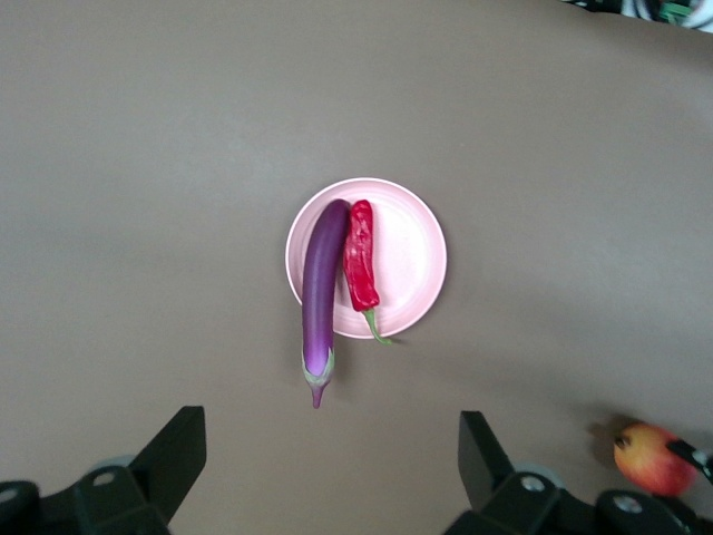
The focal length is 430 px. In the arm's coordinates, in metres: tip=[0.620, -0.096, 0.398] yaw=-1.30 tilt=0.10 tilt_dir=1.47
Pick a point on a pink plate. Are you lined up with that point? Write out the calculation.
Pink plate: at (412, 256)
Spot straight below the gripper: (381, 304)
Gap right in the picture ≈ 0.041 m
Gap up in the picture ≈ 0.060 m
Picture right, in the arm's axes = (cos(yaw), sin(yaw)) = (cos(-1.30), sin(-1.30)) = (0.267, -0.964)
Picture up, in the arm's axes = (-sin(yaw), cos(yaw)) = (0.964, 0.267)
Move = gap right × picture right + gap up × picture up = 0.041 × (0.267, -0.964) + 0.060 × (0.964, 0.267) = (0.069, -0.024) m
New position = tip + move = (0.620, -0.096) + (0.069, -0.024) = (0.689, -0.120) m
Distance to move = √(0.069² + (-0.024)²) = 0.073 m
Lined up (within 0.02 m)? 0.073 ≥ 0.02, so no
